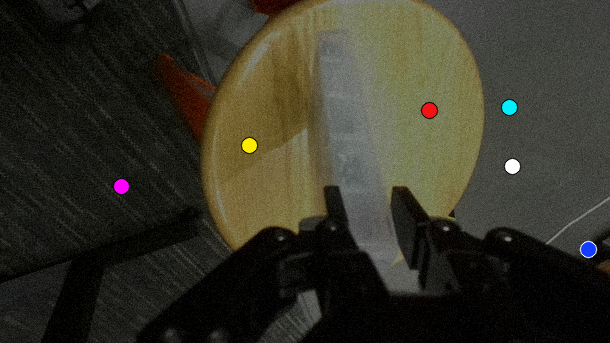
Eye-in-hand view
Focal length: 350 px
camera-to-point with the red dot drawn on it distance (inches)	15
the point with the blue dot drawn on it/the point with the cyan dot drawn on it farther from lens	point with the blue dot drawn on it
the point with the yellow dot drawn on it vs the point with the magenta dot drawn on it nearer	point with the yellow dot drawn on it
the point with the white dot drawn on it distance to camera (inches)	58
